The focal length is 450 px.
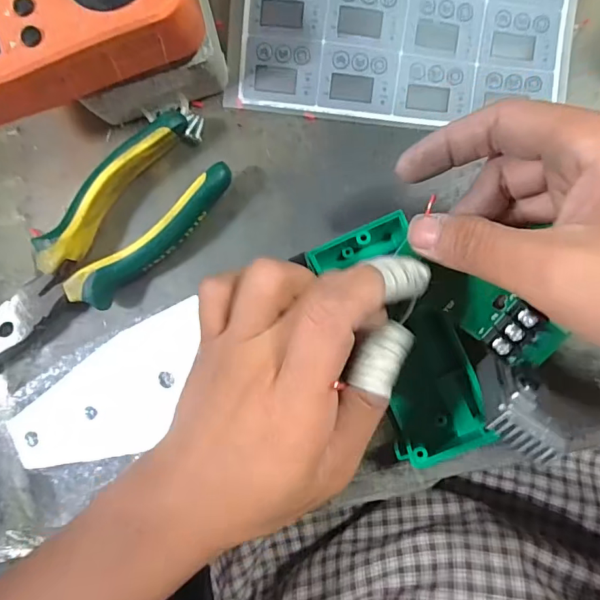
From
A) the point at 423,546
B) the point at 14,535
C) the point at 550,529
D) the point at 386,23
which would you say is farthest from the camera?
the point at 550,529

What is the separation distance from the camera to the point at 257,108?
252 millimetres

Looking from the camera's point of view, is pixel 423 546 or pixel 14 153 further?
pixel 423 546

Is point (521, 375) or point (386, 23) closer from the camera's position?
point (521, 375)

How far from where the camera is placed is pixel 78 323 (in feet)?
0.856

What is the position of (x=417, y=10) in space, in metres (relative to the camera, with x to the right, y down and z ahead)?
(0.062, -0.150, 0.237)

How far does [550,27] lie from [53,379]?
32.3 cm

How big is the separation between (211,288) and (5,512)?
0.202 meters

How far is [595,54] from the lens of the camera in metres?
0.241

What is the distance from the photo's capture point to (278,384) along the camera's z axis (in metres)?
0.158

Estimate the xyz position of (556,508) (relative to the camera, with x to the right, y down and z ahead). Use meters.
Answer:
(0.199, 0.162, 0.340)

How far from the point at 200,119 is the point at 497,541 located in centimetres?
32.7

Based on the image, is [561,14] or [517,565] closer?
[561,14]

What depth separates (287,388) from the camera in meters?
0.155

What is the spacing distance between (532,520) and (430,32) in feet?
1.150

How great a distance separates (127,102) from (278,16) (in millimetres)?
91

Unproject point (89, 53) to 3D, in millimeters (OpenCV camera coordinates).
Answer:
(-90, -105, 201)

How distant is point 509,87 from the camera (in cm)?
24.1

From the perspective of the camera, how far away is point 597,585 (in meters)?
0.288

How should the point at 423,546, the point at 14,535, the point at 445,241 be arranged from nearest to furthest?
the point at 445,241 → the point at 14,535 → the point at 423,546

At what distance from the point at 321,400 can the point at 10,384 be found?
0.203 meters

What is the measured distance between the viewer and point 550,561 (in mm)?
294

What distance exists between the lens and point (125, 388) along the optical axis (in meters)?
0.236
